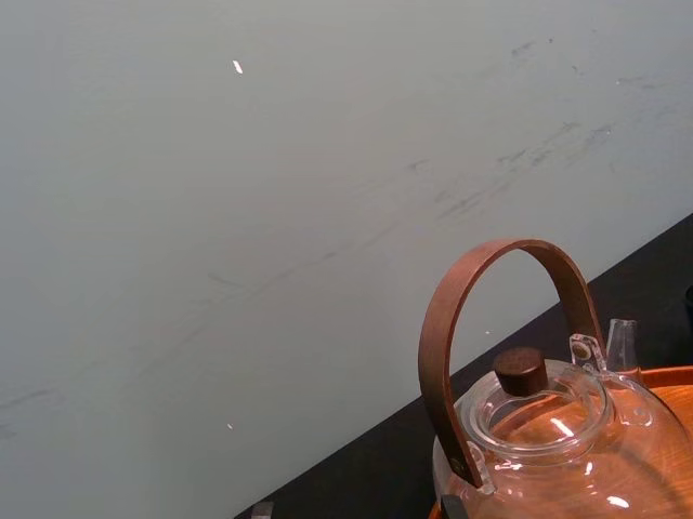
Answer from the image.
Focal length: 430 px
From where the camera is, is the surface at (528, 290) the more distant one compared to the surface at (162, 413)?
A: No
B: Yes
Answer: B
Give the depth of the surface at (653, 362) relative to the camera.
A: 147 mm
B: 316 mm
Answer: B
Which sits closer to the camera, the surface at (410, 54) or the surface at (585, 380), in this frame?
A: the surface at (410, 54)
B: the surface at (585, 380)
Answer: B
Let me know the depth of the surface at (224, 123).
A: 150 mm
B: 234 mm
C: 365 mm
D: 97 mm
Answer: C
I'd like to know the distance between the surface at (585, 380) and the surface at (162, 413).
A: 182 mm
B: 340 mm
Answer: B
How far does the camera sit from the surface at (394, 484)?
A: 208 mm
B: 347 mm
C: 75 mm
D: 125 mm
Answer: B
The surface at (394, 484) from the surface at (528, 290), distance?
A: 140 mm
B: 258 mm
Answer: B
